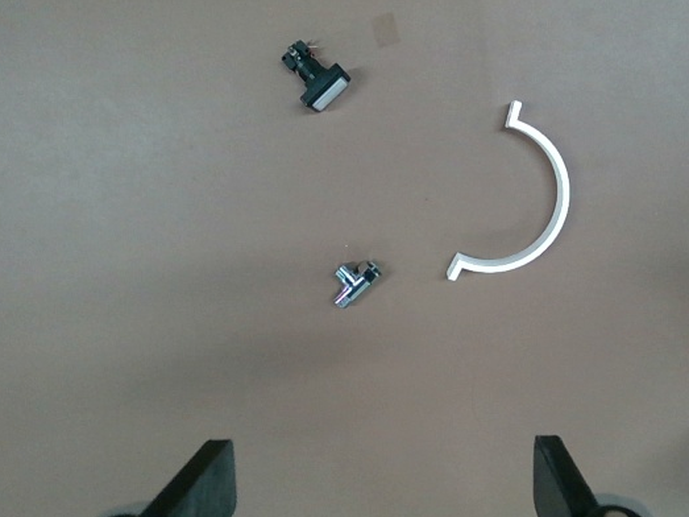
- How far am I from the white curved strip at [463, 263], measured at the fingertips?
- 38.6 centimetres
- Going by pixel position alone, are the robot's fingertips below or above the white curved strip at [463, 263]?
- below
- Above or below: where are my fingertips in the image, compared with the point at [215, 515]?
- above
